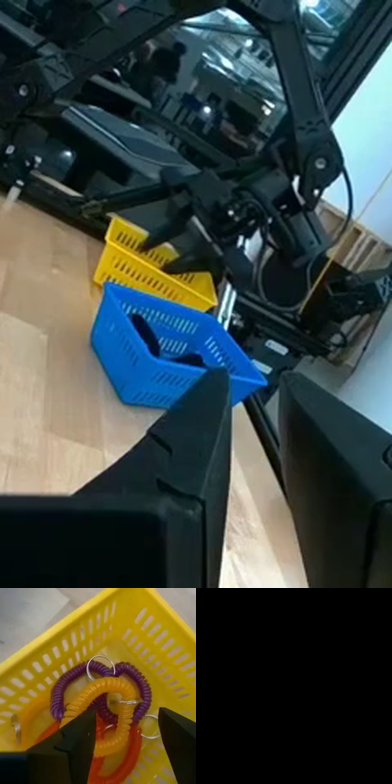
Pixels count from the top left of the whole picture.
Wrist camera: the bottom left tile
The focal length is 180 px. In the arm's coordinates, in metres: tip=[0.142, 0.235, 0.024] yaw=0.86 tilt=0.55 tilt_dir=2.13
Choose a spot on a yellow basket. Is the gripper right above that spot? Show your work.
Yellow basket: pixel (195, 674)
Where the gripper would land: (126, 715)
Offset right in the image ≈ 0.050 m
Offset up in the image ≈ 0.028 m
Image right, in the arm's axes = (cos(yaw), sin(yaw)) = (cos(0.86), sin(0.86)) = (0.652, 0.758)
Image up, in the arm's axes = (-sin(yaw), cos(yaw)) = (-0.758, 0.652)
Move = offset right × image right + offset up × image up = 0.050 × (0.652, 0.758) + 0.028 × (-0.758, 0.652) = (0.011, 0.056) m
Goal = tip + move = (0.142, 0.235) + (0.011, 0.056) = (0.153, 0.291) m
Length of the move = √(0.011² + 0.056²) = 0.057 m
Lined up (within 0.02 m)? 0.057 ≥ 0.02, so no
